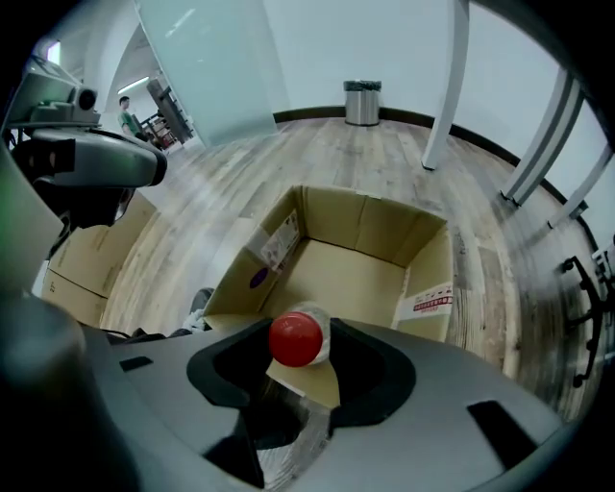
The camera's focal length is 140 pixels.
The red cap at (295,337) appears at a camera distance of 80 millimetres.
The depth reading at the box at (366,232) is 277 millimetres.
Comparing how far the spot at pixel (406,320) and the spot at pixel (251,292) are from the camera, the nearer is the spot at pixel (406,320).
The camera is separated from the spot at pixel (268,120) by 859 millimetres.
